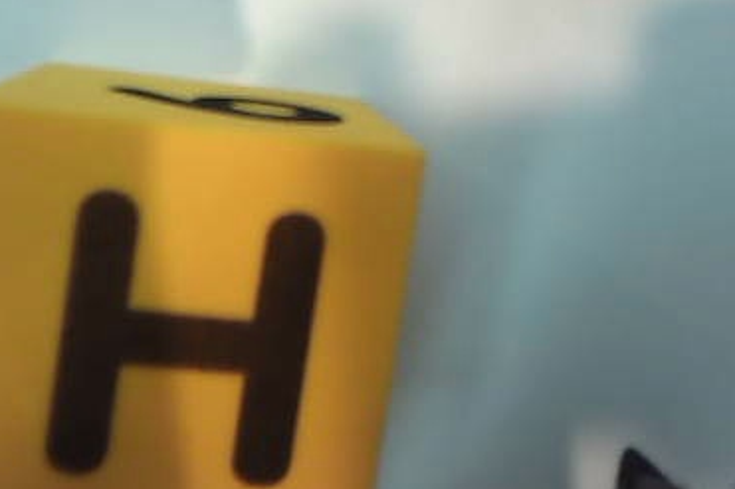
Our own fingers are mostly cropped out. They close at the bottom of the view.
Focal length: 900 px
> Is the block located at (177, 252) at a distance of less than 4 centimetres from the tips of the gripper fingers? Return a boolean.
true
